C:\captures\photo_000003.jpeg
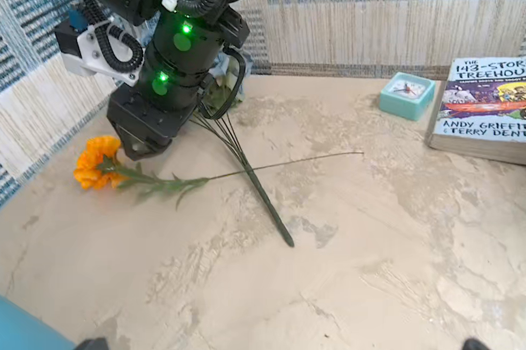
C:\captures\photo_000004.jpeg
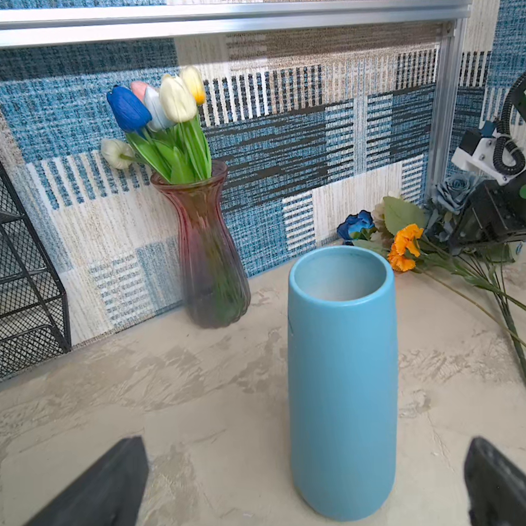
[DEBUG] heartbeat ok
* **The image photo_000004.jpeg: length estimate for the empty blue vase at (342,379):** 22 cm
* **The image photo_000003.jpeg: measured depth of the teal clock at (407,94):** 52 cm
